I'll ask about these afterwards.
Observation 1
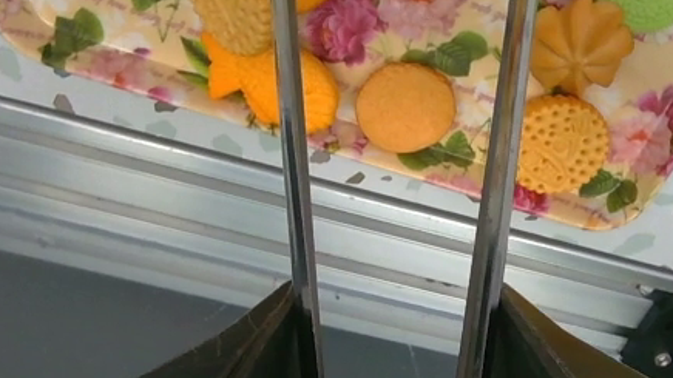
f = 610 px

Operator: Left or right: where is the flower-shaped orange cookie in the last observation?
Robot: Right.
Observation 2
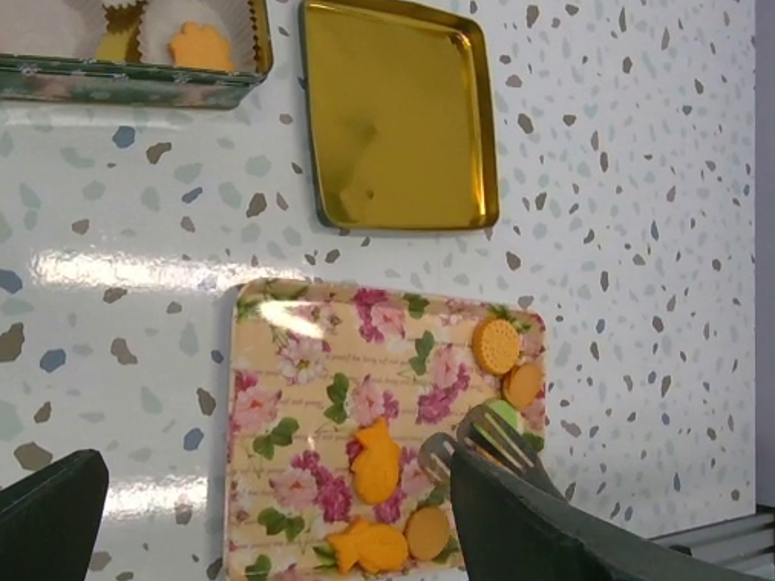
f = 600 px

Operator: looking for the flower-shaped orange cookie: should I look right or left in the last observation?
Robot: Left.
